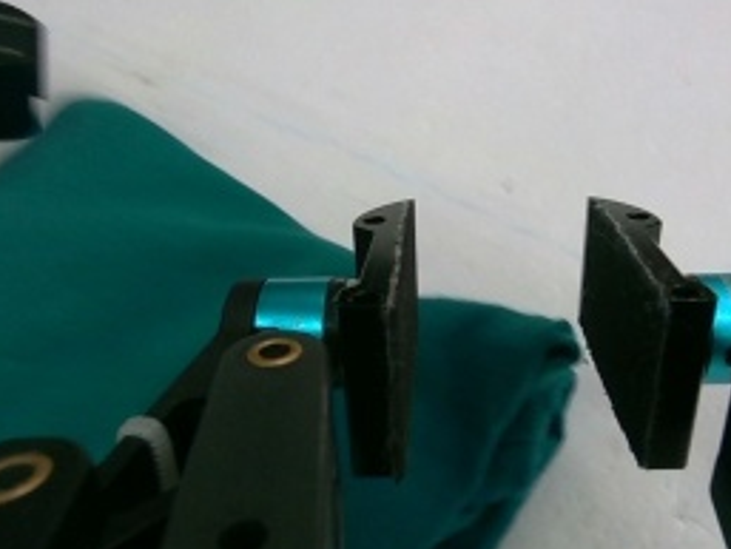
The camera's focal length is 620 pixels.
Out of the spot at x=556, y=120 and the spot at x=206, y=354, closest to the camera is the spot at x=206, y=354.
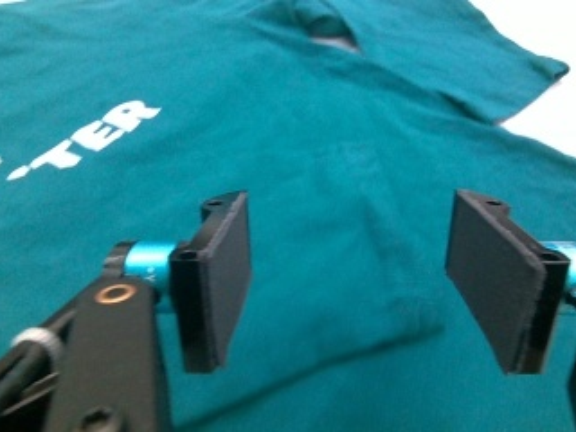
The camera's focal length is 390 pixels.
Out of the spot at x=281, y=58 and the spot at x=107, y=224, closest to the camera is the spot at x=107, y=224.
